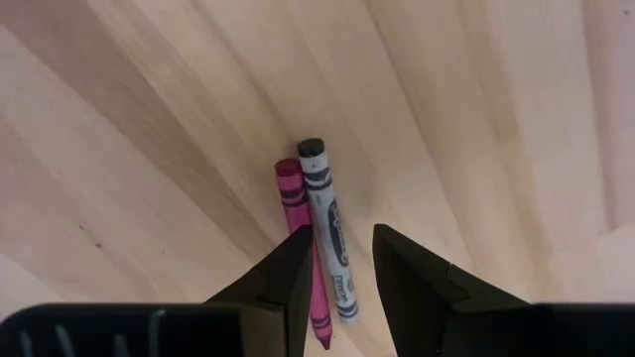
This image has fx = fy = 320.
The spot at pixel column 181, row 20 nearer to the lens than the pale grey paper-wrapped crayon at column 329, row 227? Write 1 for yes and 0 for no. 1
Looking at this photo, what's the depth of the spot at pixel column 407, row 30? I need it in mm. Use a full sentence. Measured from the camera, the spot at pixel column 407, row 30 is 88 millimeters away.
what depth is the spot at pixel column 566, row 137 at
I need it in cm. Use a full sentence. Along the camera's viewing axis, the spot at pixel column 566, row 137 is 10.3 centimeters out.
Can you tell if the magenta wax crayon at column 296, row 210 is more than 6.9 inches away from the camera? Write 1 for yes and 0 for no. 0
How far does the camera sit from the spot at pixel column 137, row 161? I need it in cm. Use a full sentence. The z-distance from the camera to the spot at pixel column 137, row 161 is 10.6 centimeters.
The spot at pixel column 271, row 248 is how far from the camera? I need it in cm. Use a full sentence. The spot at pixel column 271, row 248 lies at roughly 12.2 centimeters from the camera.
